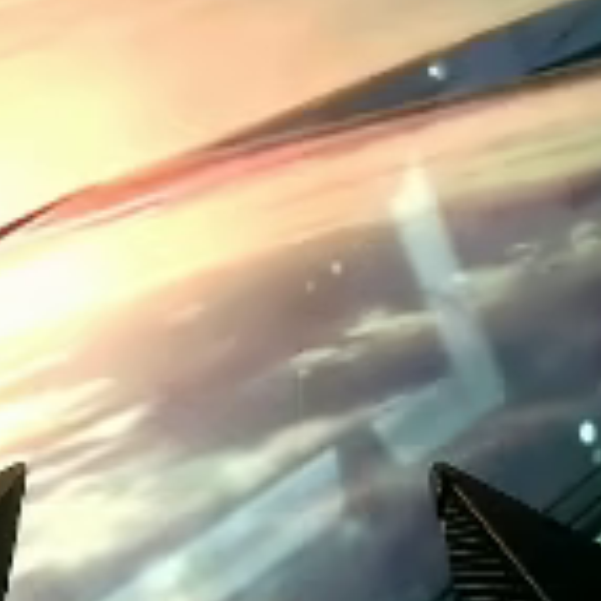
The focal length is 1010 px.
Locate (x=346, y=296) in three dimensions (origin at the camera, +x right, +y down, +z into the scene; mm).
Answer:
(21, -2, 464)

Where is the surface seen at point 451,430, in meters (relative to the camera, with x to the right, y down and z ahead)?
(0.072, 0.063, 0.492)

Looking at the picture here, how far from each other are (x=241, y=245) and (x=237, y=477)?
0.322 ft

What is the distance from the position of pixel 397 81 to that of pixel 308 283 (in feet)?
0.372

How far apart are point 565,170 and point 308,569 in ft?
0.846

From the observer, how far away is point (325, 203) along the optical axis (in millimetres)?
461

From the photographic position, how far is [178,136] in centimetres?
42.0

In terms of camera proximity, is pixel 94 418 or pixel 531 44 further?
pixel 531 44

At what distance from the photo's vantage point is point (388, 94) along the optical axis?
48.9 centimetres

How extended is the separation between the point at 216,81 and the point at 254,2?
0.146 ft

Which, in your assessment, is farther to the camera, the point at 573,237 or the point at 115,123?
the point at 573,237

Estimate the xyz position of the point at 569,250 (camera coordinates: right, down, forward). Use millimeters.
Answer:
(141, -26, 549)

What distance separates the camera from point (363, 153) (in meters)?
0.476

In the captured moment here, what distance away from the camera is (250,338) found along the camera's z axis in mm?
432

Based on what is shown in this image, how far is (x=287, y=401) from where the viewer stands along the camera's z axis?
44.0 cm

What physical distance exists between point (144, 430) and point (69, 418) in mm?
33

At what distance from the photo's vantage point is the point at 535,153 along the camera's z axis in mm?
541

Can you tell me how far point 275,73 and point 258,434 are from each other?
0.525ft

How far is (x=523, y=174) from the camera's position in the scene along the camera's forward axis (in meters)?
0.535

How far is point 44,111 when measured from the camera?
1.263ft
